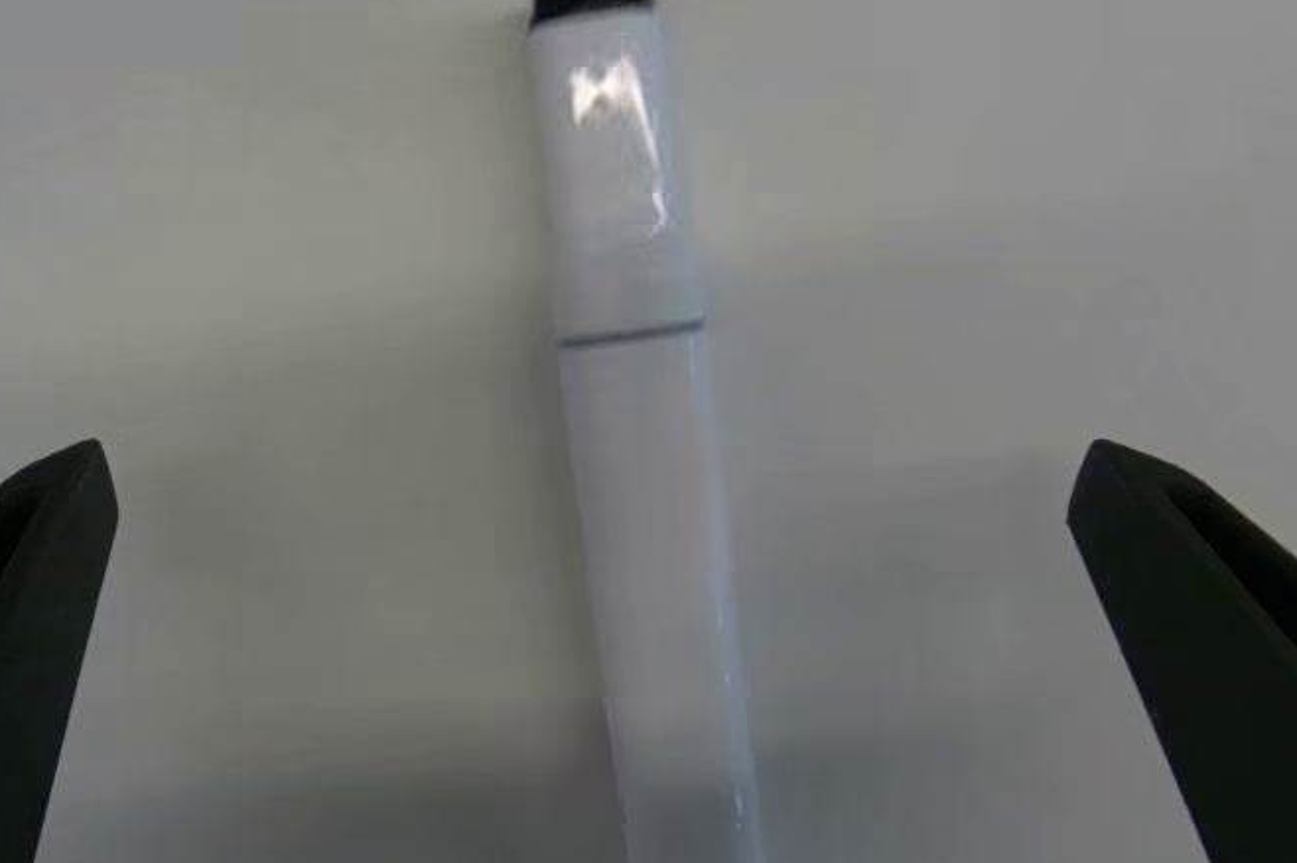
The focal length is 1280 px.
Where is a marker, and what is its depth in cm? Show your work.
Pixel: (653, 603)
Edges: (589, 594), (732, 578)
Apparent size = √((732 - 589)² + (594 - 578)²) = 144 px
Actual size ≈ 1.7 cm
Distance from the camera = focal length · actual size / apparent size = 1280 · 1.7 / 144 = 15.1 cm
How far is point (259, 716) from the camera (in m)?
0.154
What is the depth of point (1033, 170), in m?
0.140
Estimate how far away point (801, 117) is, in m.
0.140
